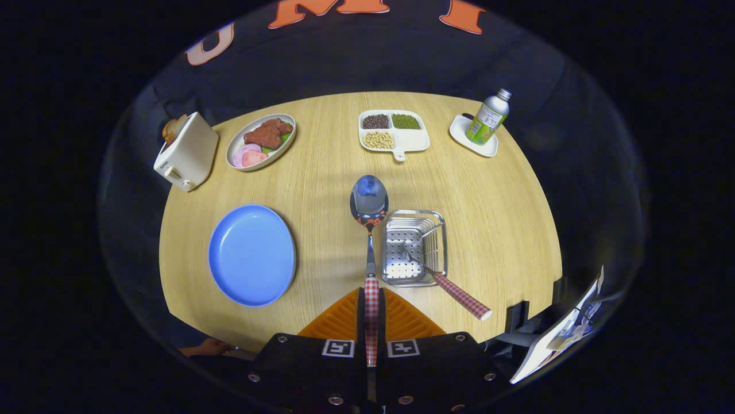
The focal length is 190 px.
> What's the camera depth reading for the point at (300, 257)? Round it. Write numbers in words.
Twenty-nine centimetres
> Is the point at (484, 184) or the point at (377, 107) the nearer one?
The point at (484, 184)
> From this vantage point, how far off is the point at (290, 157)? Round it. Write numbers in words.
Thirty-seven centimetres
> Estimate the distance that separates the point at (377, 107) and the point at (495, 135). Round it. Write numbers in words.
Thirty-four centimetres
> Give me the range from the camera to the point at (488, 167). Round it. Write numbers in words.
Thirty-six centimetres
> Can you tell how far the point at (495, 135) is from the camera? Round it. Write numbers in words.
Forty centimetres
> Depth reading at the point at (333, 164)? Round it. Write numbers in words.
Thirty-six centimetres
